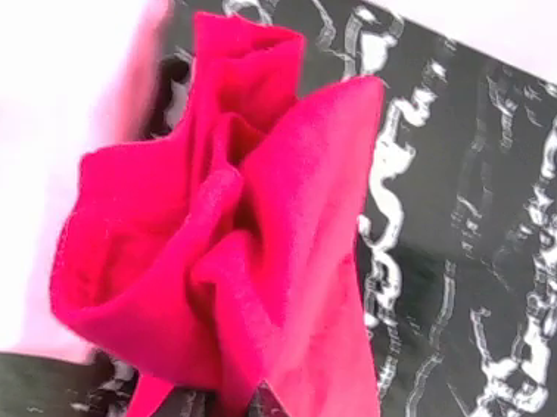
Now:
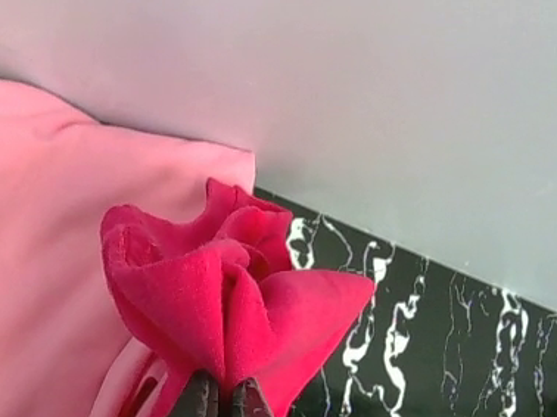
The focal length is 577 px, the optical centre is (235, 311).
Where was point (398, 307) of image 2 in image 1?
[397, 106]
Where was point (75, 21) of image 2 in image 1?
out of view
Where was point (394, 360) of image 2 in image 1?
[388, 182]
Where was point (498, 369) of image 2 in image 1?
[544, 200]
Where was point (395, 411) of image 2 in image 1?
[382, 249]
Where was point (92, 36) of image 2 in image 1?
out of view
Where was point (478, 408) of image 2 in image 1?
[503, 250]
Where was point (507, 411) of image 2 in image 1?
[547, 256]
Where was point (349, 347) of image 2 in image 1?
hidden
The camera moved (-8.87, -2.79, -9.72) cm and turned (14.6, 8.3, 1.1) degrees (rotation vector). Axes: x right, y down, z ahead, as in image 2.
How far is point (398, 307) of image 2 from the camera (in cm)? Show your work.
In image 1: (397, 106)
Lens distortion: small
Without the rotation = (397, 106) rotated by (-14.6, -8.3, -1.1) degrees = (301, 262)
Shift in x = 301 - 398 = -97 px
Pixels from centre = 301 - 235 = 66 px
Depth = (focal length · move right - pixels from centre · move ahead) / shift = (577 · (-8.87) - 66 · (-9.72)) / (-97) = (-5117.99 - (-641.52)) / (-97) = -4476.47 / (-97) = 46.1 cm
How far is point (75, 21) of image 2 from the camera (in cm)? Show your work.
In image 1: out of view, so can't triangulate
Estimated depth ≈ 27.1 cm
